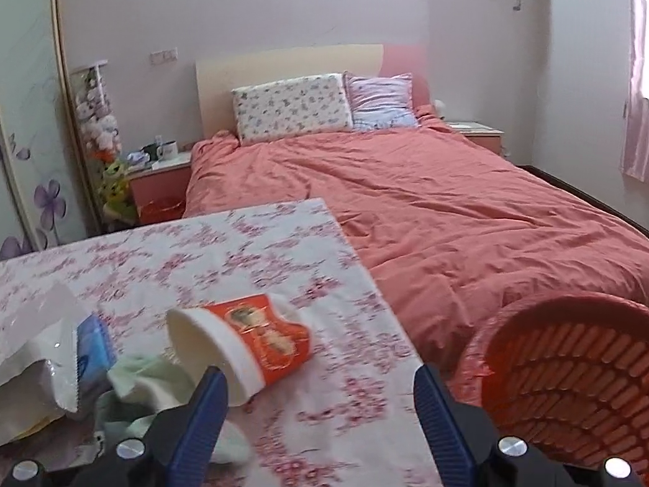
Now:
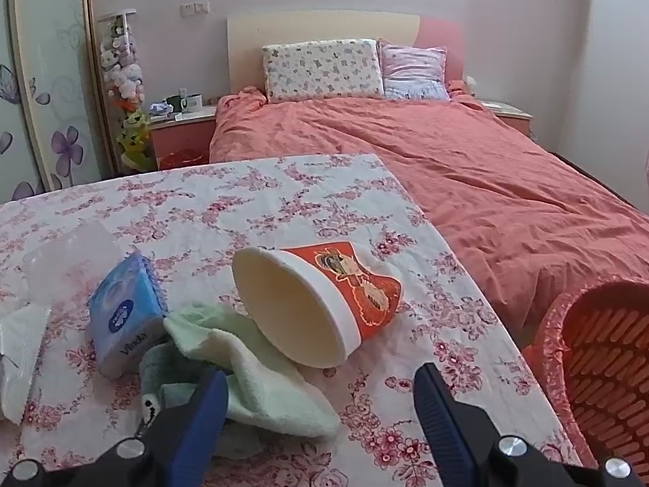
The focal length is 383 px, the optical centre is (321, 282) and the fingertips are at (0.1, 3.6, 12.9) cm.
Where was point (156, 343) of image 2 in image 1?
[106, 390]
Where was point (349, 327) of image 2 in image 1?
[251, 373]
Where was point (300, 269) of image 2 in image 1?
[209, 325]
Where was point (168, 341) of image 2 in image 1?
[112, 389]
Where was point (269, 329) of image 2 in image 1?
[194, 375]
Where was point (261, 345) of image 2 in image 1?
[188, 388]
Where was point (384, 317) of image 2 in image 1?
[292, 360]
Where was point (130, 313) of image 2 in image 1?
[86, 366]
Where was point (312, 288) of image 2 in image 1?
[217, 341]
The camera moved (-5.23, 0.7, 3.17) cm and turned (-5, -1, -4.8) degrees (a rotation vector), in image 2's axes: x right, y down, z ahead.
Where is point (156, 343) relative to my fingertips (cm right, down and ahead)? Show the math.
Same point in image 1: (106, 390)
Lens distortion: too large to triangulate
Estimated depth ≈ 19.2 cm
Right of the camera ≈ -8.9 cm
Down from the camera ≈ 3.3 cm
Offset = (right, down, depth) − fingertips = (-8.9, 3.3, 19.2) − (0.1, 3.6, 12.9) = (-9.0, -0.3, 6.3) cm
Between the fingers? no
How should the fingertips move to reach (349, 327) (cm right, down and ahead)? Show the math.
Same point in image 1: (251, 373)
Lens distortion: small
With the camera's turn undone = (251, 373) rotated by (5, 1, 4.8) degrees = (253, 332)
Parallax in x = 253 − 349 = -96 px
Pixels from centre = 253 − 321 = -68 px
Depth = (focal length × move right − pixels from centre × move ahead) / parallax = (383 × (-5.23) − (-68) × 3.17) / (-96) = (-2003.09 − (-215.56)) / (-96) = -1787.53 / (-96) = 18.6 cm
Right of the camera = (x − centre x) × depth / focal length = (349 − 321) × 18.6 / 383 = 1.4 cm
Down from the camera = (y − centre y) × depth / focal length = (327 − 282) × 18.6 / 383 = 2.2 cm
Offset = (right, down, depth) − fingertips = (1.4, 2.2, 18.6) − (0.1, 3.6, 12.9) = (1.3, -1.4, 5.7) cm
Between the fingers? no
